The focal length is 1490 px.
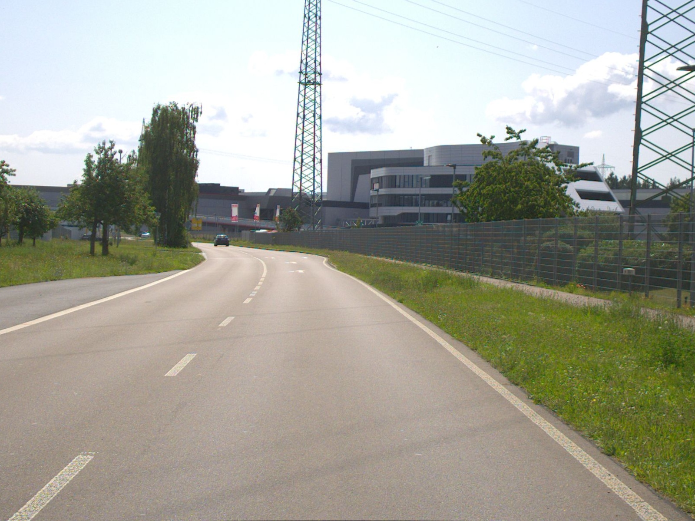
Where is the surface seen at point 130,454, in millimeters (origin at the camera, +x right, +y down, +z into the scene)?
(-1501, 1335, 10306)

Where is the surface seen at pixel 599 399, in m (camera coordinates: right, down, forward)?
(2.27, 1.25, 13.45)

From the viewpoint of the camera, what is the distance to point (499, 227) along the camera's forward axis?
192 feet

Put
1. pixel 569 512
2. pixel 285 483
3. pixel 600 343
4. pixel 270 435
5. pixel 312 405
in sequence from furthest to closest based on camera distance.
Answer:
pixel 600 343 > pixel 312 405 > pixel 270 435 > pixel 285 483 > pixel 569 512

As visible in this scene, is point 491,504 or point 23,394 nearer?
point 491,504

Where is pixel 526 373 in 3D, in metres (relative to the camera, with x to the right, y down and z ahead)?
(1.97, 1.23, 16.43)

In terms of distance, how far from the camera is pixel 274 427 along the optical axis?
1181 cm

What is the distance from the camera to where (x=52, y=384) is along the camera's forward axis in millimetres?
14964

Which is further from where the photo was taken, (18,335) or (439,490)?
(18,335)

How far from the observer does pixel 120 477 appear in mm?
9310

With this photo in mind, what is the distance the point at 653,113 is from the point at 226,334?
4400 centimetres

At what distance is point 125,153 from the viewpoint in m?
75.1

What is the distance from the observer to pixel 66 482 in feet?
29.8

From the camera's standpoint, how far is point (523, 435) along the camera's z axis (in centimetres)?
1147

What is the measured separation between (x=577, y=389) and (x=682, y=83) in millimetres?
50851

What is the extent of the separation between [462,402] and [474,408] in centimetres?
50

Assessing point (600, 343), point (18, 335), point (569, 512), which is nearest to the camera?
point (569, 512)

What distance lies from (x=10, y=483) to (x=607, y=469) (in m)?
3.87

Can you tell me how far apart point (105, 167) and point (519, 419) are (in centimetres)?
6420

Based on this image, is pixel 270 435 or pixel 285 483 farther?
pixel 270 435

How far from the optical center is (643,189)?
207ft

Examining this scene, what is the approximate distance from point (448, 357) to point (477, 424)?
667 centimetres

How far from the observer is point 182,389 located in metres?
14.6
